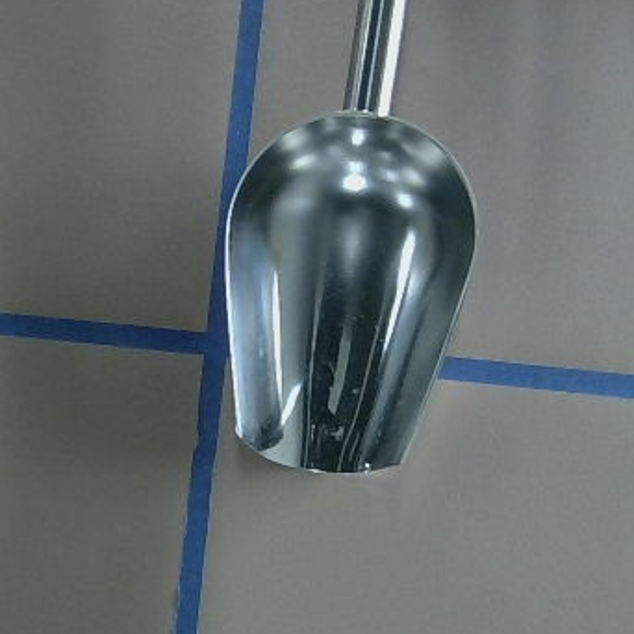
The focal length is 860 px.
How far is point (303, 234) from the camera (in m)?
0.349
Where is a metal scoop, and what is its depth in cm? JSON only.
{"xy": [353, 227], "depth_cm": 34.4}
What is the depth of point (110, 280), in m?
0.382
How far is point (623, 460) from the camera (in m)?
0.359
